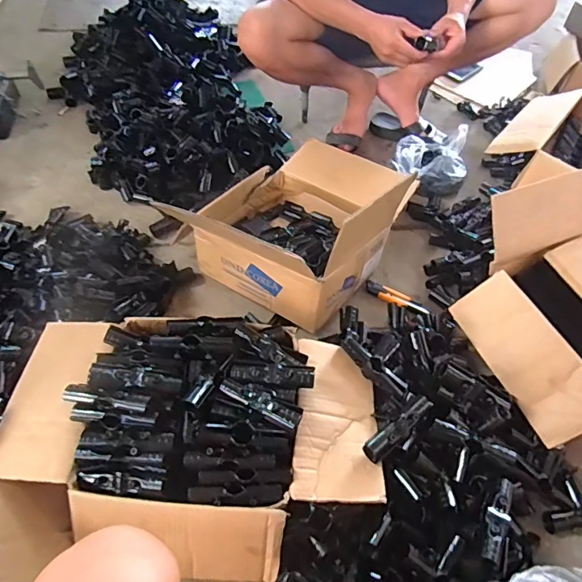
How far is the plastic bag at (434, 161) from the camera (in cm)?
124.6
